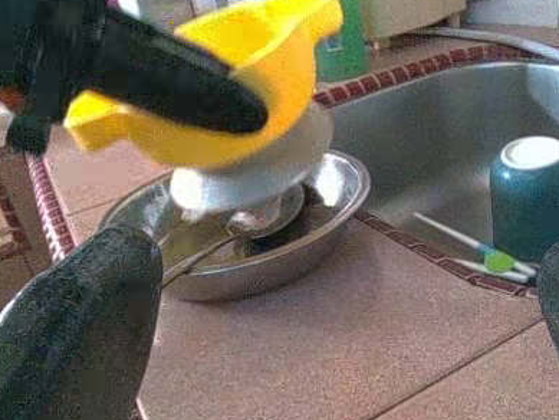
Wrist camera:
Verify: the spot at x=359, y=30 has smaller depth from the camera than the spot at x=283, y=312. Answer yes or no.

No

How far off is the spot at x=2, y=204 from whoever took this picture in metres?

0.642 metres

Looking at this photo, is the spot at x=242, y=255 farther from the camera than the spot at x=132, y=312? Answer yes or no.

Yes

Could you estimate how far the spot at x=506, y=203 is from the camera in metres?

0.490 metres

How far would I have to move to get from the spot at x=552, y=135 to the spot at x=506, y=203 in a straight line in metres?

0.123 metres

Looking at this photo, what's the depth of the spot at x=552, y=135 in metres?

0.561 metres

